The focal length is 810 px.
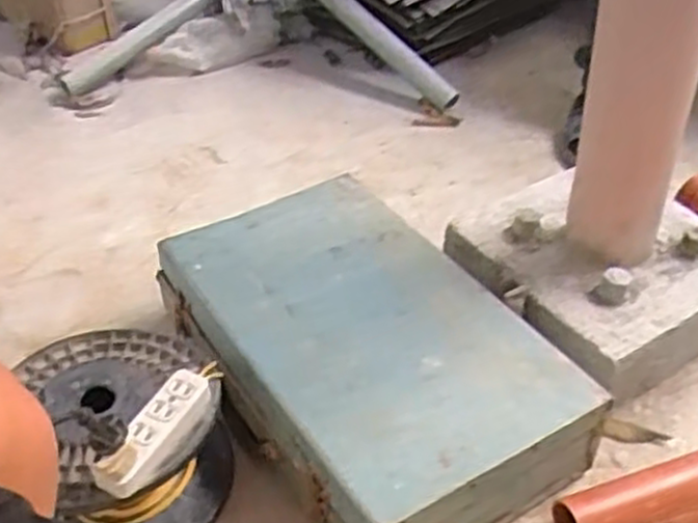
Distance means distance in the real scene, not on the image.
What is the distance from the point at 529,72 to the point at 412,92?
25.3 cm

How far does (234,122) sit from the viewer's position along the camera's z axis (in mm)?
1434

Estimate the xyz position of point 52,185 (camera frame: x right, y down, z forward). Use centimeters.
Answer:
(-49.1, -12.6, 131.4)

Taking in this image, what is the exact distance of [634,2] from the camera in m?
0.809

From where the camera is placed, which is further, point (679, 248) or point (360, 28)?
point (360, 28)

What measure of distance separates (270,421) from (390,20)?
0.912m

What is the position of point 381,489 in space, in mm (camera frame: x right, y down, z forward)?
(30, 212, 752)

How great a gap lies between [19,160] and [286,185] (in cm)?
45.9

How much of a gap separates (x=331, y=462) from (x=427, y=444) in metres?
0.095

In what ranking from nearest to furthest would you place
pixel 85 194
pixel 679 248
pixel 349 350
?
pixel 349 350 < pixel 679 248 < pixel 85 194

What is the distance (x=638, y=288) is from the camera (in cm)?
97.9

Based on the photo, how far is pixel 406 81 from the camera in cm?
152.8

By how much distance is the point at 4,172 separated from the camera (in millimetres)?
1340

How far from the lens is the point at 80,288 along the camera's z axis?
1157 mm

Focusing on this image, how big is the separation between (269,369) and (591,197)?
44.1 cm

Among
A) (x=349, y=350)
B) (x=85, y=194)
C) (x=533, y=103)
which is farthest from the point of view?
(x=533, y=103)

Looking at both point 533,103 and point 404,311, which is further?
point 533,103

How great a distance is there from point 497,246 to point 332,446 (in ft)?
1.253

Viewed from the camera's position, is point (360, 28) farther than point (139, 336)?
Yes

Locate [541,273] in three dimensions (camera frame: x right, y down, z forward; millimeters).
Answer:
(239, 15, 1015)

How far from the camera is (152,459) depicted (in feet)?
2.420

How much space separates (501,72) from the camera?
1572 millimetres

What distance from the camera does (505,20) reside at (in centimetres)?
162.0
